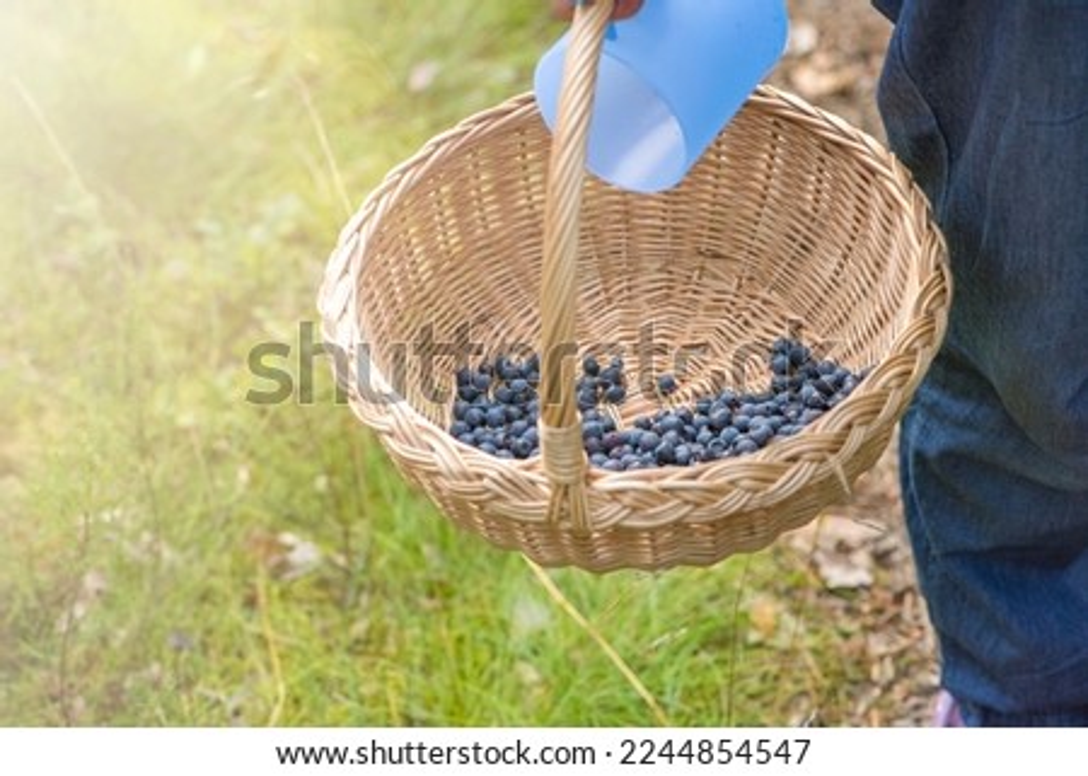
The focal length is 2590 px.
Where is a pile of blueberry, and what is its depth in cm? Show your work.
Position in the image: (663, 431)
Opposite edges: (455, 417), (861, 378)
Apparent size = sqrt((861 - 455)^2 + (417 - 378)^2) = 408 px
True size ≈ 22.9 cm
Depth = focal length * true size / apparent size = 2590 * 22.9 / 408 = 145.4 cm
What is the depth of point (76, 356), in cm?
193.2
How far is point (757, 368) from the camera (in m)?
1.52
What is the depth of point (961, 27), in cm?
133.2
